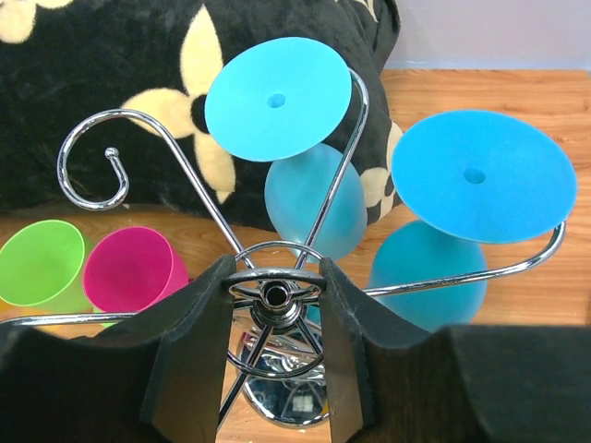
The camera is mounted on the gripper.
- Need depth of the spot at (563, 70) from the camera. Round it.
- 63 centimeters
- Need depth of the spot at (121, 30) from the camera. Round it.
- 34 centimeters
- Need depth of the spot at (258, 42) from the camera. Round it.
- 34 centimeters
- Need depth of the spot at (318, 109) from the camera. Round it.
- 17 centimeters
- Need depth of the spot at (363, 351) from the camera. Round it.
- 5 centimeters
